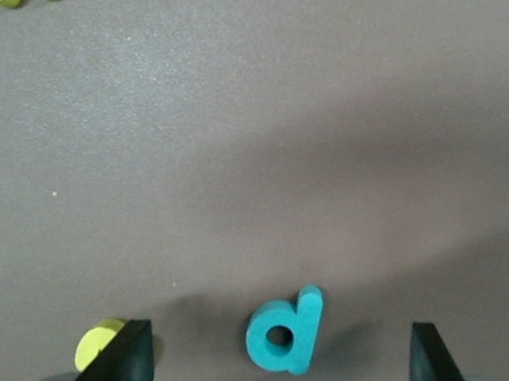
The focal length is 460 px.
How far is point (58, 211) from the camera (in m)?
0.164
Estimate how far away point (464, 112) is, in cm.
16.0
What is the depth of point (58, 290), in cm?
16.8
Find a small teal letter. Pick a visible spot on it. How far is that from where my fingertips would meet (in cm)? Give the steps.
Where the fingertips would meet: pixel (286, 335), depth: about 16.4 cm
Small teal letter: pixel (291, 356), depth: about 16.5 cm
Ahead = object depth - fingertip depth = 16.5 - 16.4 = 0.1 cm
Right of the fingertips: about 0.2 cm
Down from the fingertips: about 0.8 cm
Total distance = sqrt(ahead^2 + right^2 + down^2) = sqrt(0.1^2 + 0.2^2 + 0.8^2) = 0.8 cm
